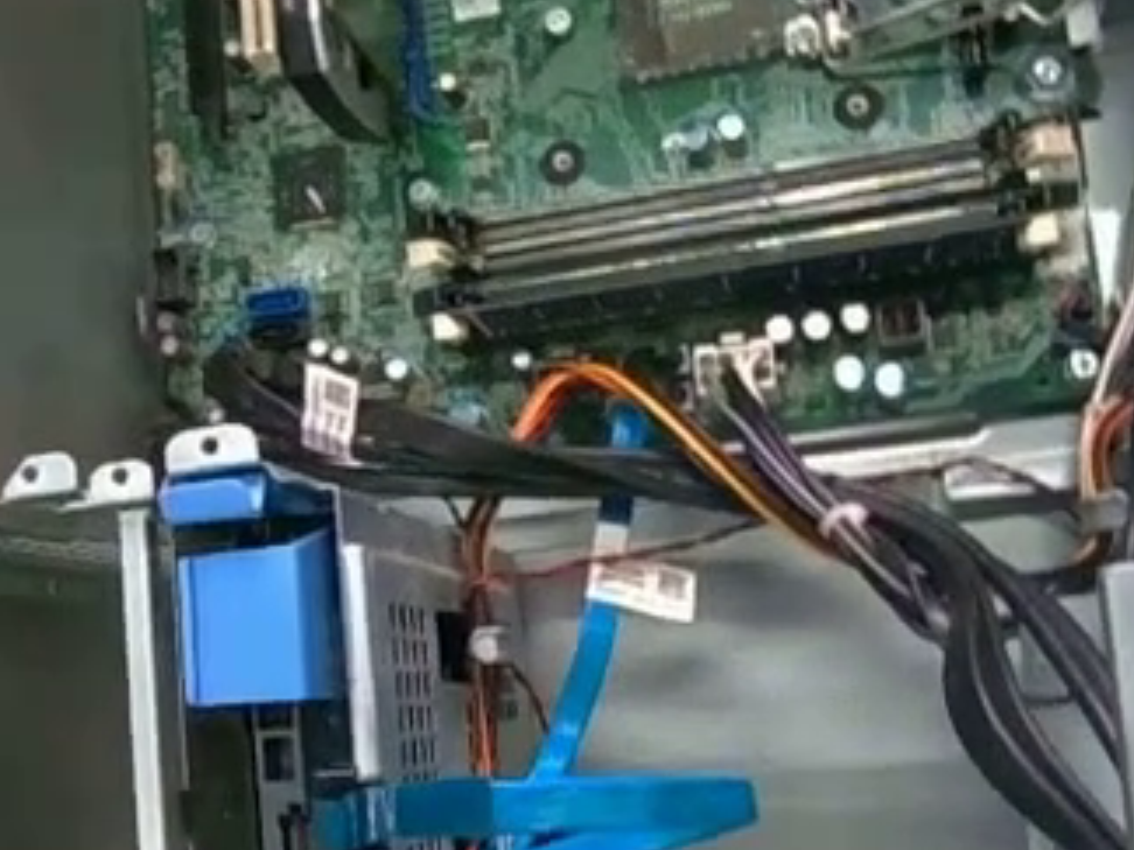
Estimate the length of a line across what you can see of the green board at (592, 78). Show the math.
True size ≈ 25.1 cm
Endpoints: (155, 78), (1079, 78)
Size in the image = 1079 − 155 = 924 px
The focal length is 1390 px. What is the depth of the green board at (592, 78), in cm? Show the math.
Depth = focal length × true size ÷ size in the image = 1390 × 25.1 ÷ 924 = 37.8 cm
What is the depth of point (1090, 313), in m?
0.324
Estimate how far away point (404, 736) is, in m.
0.266
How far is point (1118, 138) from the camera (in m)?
0.337
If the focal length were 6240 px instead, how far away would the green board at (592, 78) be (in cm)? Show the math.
Depth = focal length × true size ÷ size in the image = 6240 × 25.1 ÷ 924 = 169.5 cm
